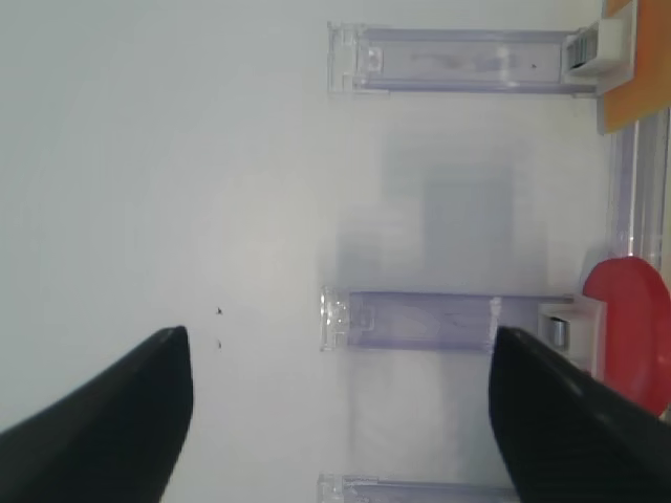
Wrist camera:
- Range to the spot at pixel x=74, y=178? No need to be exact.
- approx. 31 centimeters
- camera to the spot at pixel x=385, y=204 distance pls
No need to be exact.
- approx. 30 centimeters
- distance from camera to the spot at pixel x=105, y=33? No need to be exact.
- approx. 30 centimeters
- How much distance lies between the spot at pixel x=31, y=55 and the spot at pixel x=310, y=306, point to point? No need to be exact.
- approx. 22 centimeters
